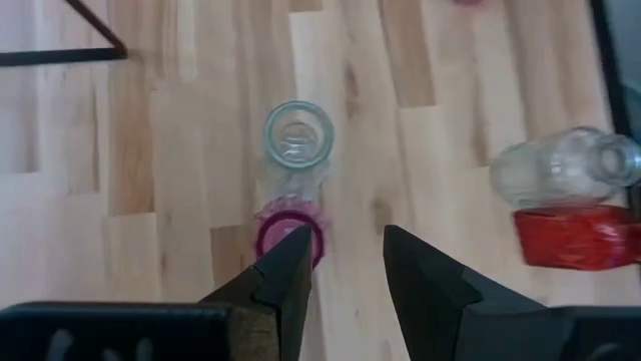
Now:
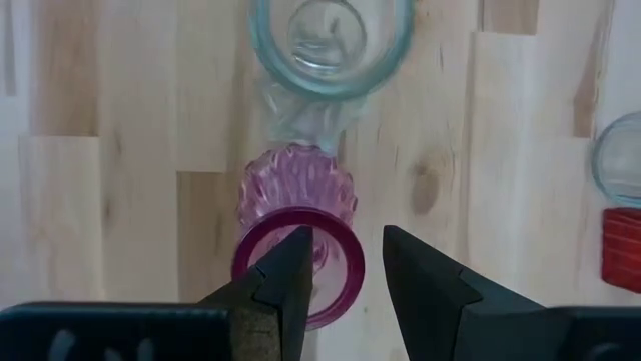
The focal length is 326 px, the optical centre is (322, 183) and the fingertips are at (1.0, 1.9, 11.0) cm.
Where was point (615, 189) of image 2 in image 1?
[515, 197]
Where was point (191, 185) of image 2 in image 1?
[219, 236]
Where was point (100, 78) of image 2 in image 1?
[154, 173]
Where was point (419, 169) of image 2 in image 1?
[376, 204]
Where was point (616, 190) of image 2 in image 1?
[516, 197]
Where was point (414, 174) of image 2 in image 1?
[373, 208]
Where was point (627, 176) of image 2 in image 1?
[520, 187]
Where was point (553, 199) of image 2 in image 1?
[474, 210]
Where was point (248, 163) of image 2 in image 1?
[256, 213]
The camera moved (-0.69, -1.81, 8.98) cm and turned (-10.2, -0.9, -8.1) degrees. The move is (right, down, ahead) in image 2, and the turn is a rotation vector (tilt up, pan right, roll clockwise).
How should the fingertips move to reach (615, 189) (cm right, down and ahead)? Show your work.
Match in image 1: (515, 197)
Lens distortion: small
Without the rotation = (515, 197) rotated by (10.2, 0.9, 8.1) degrees = (522, 167)
Disparity in x = 522 − 615 = -93 px
Pixels from centre = 522 − 322 = 200 px
Depth = (focal length × move right − pixels from centre × move ahead) ÷ disparity = (326 × (-0.69) − 200 × 8.98) ÷ (-93) = (-224.94 − 1796) ÷ (-93) = -2020.94 ÷ (-93) = 21.7 cm
Right of the camera ≈ 19.8 cm
Down from the camera ≈ 0.4 cm
Offset = (right, down, depth) − fingertips = (19.8, 0.4, 21.7) − (1.0, 1.9, 11.0) = (18.8, -1.5, 10.7) cm
Would the fingertips close on that exact spot? no
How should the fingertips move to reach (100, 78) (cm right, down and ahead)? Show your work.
Match in image 1: (154, 173)
Lens distortion: small
Without the rotation = (154, 173) rotated by (10.2, 0.9, 8.1) degrees = (163, 90)
Disparity in x = 163 − 100 = 63 px
Pixels from centre = 163 − 322 = -159 px
Depth = (focal length × move right − pixels from centre × move ahead) ÷ disparity = (326 × (-0.69) − (-159) × 8.98) ÷ 63 = (-224.94 − (-1427.82)) ÷ 63 = 1202.88 ÷ 63 = 19.1 cm
Right of the camera ≈ -13.2 cm
Down from the camera ≈ -6.2 cm
Offset = (right, down, depth) − fingertips = (-13.2, -6.2, 19.1) − (1.0, 1.9, 11.0) = (-14.2, -8.1, 8.1) cm
Would the fingertips close on that exact spot? no
